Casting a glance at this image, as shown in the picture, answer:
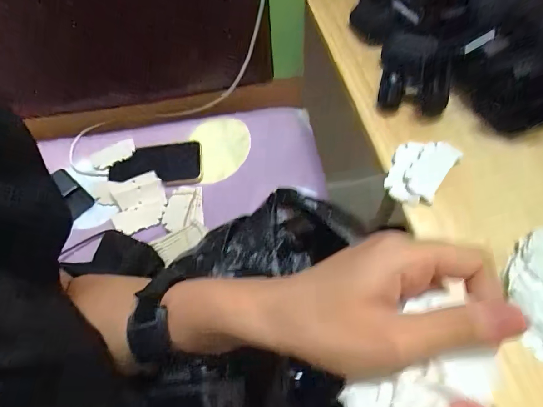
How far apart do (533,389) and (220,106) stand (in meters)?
0.546

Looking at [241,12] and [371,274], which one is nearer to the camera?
[371,274]

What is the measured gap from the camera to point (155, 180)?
0.521 m

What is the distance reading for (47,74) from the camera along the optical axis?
50.0 cm

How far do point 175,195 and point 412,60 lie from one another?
1.173 ft

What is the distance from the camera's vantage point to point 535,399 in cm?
24.7

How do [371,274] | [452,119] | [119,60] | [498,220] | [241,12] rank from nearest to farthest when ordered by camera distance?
[371,274]
[498,220]
[452,119]
[241,12]
[119,60]

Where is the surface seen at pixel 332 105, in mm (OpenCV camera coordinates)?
(92, -150, 534)

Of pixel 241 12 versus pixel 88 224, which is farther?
pixel 88 224

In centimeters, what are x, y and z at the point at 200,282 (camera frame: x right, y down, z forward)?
(-4.3, 4.8, 21.2)

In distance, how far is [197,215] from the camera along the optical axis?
0.514m

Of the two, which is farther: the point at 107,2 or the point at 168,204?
the point at 168,204

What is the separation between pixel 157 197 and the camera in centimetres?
52.1

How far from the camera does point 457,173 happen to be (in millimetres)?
335

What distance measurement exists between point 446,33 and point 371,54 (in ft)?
0.286

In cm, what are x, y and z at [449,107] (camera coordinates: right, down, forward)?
(18.8, -10.1, 37.0)

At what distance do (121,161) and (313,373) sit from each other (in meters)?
0.421

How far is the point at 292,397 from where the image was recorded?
31.5 centimetres

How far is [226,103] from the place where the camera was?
608 mm

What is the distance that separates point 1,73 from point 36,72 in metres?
0.048

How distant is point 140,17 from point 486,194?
41.2 centimetres

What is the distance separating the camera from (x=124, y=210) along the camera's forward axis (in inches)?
20.16

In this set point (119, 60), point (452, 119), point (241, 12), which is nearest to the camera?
point (452, 119)
